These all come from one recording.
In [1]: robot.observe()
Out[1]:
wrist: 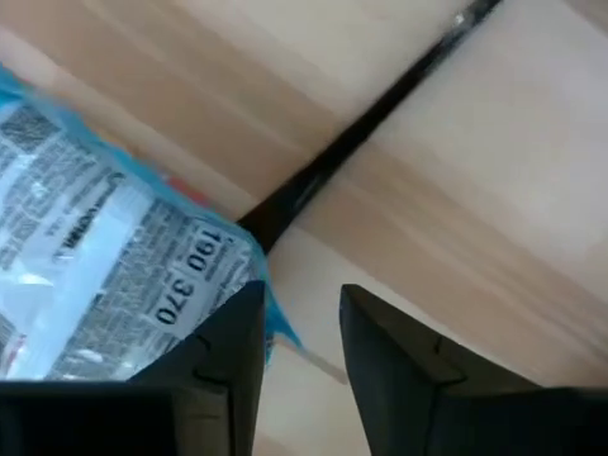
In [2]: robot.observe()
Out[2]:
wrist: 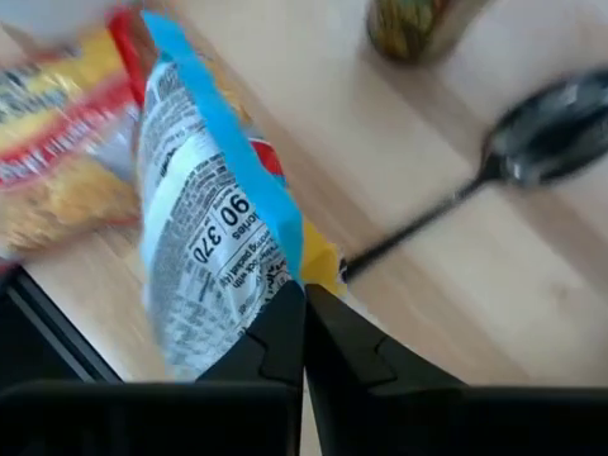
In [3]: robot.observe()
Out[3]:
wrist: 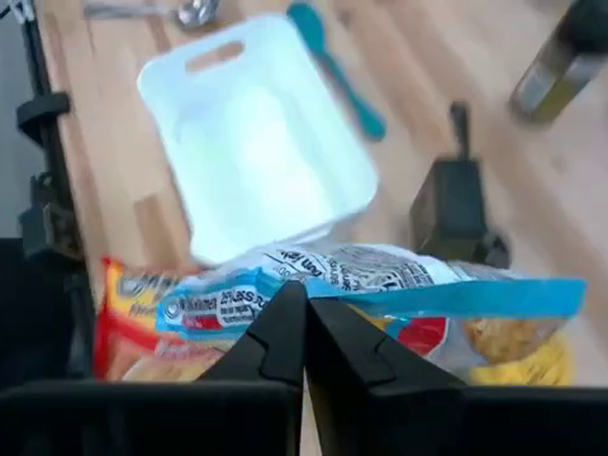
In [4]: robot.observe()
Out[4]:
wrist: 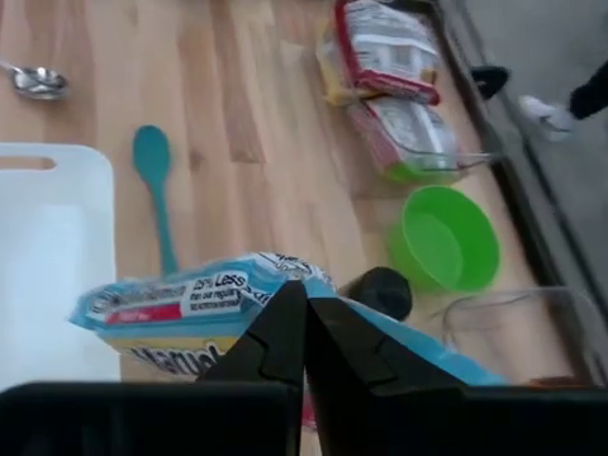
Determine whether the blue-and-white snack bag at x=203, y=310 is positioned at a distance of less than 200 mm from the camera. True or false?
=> True
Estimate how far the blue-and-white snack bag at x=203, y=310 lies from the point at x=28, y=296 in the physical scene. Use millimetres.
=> 255 mm
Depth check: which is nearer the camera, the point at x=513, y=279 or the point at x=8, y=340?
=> The point at x=8, y=340
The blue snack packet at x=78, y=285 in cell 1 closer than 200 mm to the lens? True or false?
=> True
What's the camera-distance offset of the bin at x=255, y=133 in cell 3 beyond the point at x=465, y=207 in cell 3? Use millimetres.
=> 122 mm
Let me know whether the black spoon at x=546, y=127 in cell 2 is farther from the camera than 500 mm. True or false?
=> False
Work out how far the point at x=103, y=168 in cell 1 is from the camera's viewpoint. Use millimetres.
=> 107 mm
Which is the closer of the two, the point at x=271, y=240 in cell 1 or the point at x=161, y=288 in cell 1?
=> The point at x=161, y=288 in cell 1
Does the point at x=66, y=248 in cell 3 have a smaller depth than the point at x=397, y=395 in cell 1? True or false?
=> False
